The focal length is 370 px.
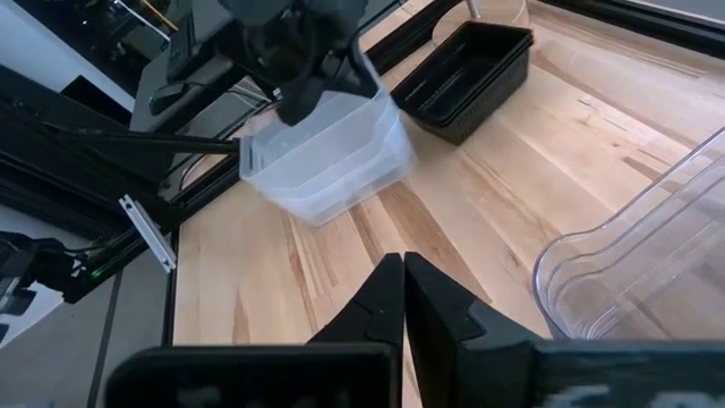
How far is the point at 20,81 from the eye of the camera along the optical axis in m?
2.458

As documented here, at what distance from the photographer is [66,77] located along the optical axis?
2.753 metres

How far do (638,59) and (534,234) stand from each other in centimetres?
24.7

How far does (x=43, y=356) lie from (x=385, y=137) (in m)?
3.110

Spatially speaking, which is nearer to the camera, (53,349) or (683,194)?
(683,194)

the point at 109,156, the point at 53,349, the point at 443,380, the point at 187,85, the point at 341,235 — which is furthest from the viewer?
the point at 53,349

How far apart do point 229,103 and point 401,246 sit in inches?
31.60

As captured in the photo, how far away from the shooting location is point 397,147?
46.0 centimetres

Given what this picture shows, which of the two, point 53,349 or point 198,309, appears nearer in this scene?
point 198,309

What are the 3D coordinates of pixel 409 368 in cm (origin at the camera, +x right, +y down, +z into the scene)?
(3.8, 15.2, 34.4)

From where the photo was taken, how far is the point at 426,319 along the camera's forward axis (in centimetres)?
7.7

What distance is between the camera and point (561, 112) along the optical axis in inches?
16.77

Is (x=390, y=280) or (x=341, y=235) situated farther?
(x=341, y=235)

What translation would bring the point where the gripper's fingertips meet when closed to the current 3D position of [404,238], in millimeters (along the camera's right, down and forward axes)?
(32, 19, 325)

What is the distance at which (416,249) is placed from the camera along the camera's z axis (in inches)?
16.44

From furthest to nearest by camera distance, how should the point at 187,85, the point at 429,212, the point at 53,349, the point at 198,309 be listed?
1. the point at 53,349
2. the point at 187,85
3. the point at 198,309
4. the point at 429,212

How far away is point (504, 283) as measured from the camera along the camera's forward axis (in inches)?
13.65

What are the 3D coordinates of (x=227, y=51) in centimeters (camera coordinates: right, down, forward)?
(-37.2, -40.7, 96.1)

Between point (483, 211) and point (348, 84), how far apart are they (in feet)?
0.688

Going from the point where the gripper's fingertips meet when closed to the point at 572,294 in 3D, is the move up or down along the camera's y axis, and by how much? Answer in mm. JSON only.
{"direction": "down", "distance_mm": 57}

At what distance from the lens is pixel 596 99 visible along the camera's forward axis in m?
0.412

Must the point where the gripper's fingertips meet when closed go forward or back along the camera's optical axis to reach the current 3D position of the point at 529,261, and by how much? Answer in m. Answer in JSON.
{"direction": "forward", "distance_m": 0.239}

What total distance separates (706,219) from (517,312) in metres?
0.168

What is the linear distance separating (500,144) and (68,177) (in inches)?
26.09

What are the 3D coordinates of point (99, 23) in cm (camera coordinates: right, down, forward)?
(-209.1, -142.1, 282.2)

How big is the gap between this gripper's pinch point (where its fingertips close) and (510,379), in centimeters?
6.6

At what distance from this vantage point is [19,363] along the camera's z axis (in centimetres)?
250.7
